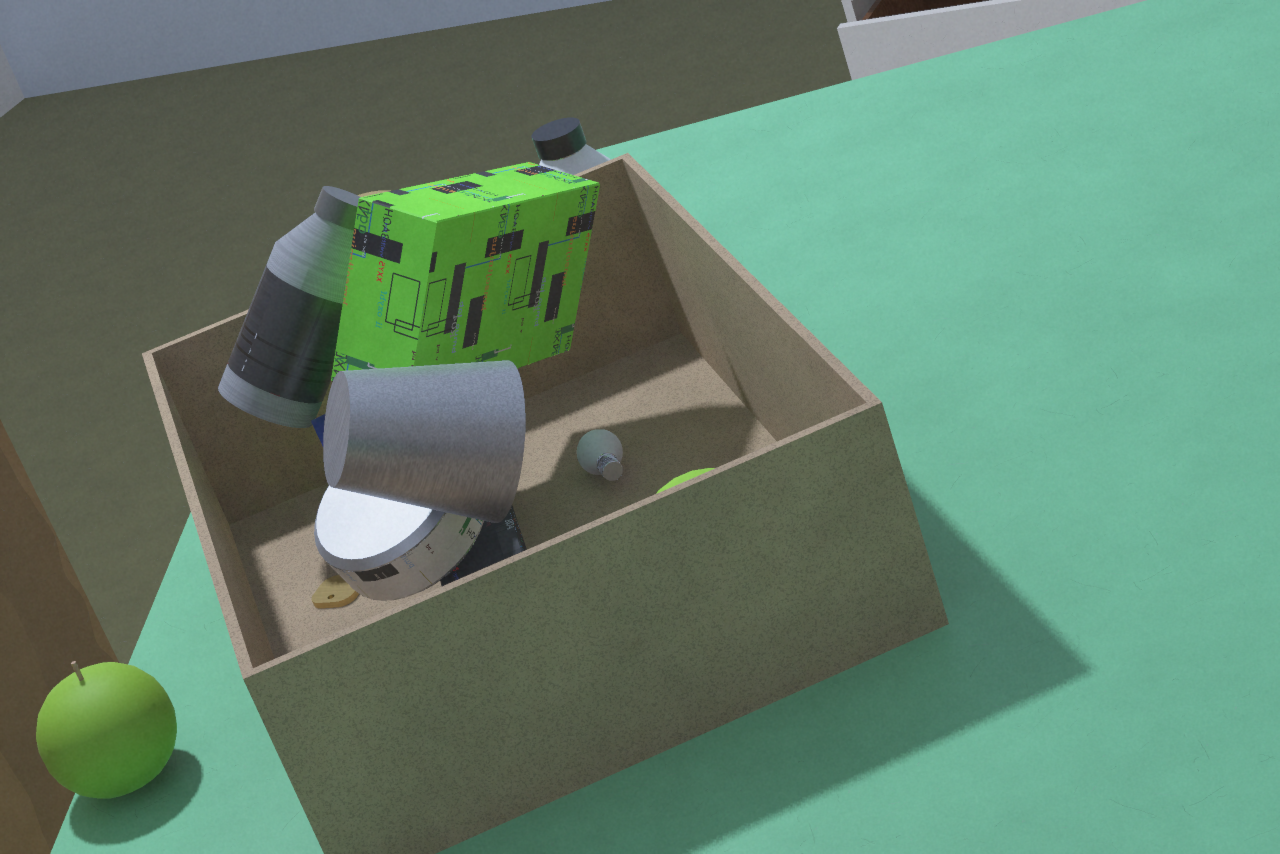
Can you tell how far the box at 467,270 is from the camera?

1.27 m

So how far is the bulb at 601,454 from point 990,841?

0.41 m

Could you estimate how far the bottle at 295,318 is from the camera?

1.33 m

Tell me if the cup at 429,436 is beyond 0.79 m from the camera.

Yes

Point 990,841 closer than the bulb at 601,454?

Yes

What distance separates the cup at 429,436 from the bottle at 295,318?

0.20 m

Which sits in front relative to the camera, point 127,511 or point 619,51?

Point 127,511

